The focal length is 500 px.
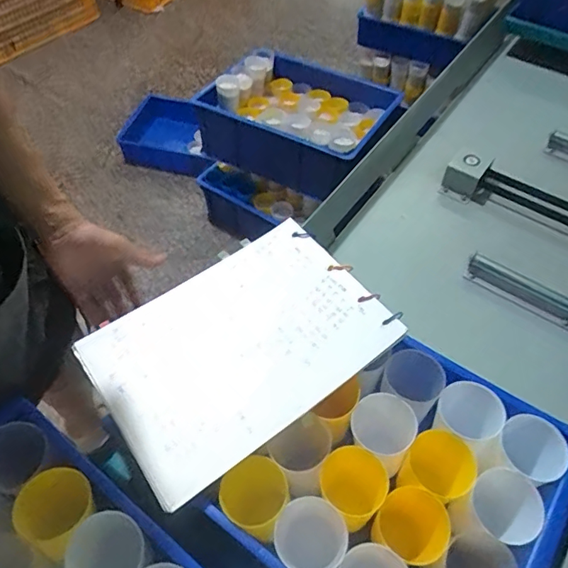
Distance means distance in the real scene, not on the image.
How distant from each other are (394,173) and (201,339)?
0.498m

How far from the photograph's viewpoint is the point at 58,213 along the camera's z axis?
0.507 metres

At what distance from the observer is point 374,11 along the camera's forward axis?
1.470 meters

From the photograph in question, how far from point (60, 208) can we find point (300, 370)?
0.296 meters

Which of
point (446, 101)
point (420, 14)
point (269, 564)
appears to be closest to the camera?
point (269, 564)

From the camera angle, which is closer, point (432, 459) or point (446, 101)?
point (432, 459)

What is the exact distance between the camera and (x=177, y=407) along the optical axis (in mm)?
500

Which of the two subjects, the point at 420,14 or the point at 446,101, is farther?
the point at 420,14

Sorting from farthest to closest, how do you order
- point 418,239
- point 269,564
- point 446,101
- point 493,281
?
point 446,101, point 418,239, point 493,281, point 269,564

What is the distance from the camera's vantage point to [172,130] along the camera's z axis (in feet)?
5.489

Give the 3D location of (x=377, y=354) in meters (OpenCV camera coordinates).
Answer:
(0.095, 0.071, 0.502)

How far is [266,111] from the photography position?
4.138 ft

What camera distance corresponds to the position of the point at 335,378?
494mm

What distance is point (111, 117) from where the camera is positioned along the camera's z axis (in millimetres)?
1799

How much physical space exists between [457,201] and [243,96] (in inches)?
27.60

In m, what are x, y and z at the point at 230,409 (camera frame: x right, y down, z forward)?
(-0.054, 0.125, 0.493)

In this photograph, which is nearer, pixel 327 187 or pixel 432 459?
pixel 432 459

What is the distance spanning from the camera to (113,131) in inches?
69.64

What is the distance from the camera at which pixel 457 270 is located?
0.798m

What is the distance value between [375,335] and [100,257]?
0.314 metres

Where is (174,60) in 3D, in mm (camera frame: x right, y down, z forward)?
(-441, -904, 2003)

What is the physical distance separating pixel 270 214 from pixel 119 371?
0.899m

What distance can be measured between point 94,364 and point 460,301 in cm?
56.9
